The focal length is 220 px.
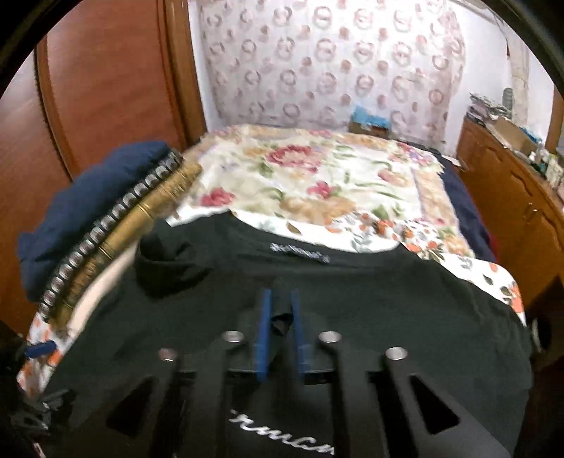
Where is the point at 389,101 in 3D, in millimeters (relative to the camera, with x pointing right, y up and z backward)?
(868, 1121, -1390)

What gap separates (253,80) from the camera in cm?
160.5

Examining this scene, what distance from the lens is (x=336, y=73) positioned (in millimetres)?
1381

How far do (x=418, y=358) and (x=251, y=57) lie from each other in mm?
2170

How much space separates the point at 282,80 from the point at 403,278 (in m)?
1.97

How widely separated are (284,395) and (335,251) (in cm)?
15.1

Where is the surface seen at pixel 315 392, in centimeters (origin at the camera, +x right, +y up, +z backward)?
(2.4, -11.5, -13.5)

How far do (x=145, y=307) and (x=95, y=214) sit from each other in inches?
5.21

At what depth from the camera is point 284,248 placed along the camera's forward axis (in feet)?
0.76

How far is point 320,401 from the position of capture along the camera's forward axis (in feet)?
0.43

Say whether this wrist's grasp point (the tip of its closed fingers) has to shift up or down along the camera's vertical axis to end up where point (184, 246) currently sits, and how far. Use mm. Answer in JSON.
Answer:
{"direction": "up", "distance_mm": 29}

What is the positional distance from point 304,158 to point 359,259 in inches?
32.48

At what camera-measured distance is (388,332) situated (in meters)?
0.16

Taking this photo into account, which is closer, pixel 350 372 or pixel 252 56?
pixel 350 372

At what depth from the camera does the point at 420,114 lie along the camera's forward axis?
1339mm

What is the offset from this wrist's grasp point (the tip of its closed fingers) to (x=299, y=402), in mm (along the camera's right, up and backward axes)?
(11, -85, -1)

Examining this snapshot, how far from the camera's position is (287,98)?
1.67 meters

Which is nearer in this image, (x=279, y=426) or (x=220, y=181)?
(x=279, y=426)

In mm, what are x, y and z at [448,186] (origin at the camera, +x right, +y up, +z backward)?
(750, 237, -769)

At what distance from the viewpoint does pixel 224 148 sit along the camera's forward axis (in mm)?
1064

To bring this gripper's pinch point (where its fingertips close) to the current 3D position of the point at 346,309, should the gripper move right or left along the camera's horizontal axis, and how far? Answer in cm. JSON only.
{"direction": "right", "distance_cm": 5.4}

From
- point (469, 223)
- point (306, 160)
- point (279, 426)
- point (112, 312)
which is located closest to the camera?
point (279, 426)

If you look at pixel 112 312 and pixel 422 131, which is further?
pixel 422 131

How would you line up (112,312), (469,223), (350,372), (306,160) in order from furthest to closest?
(306,160), (469,223), (112,312), (350,372)

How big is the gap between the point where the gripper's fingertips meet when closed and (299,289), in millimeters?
68

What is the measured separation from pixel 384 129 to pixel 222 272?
1692 mm

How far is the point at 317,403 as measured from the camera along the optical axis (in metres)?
0.13
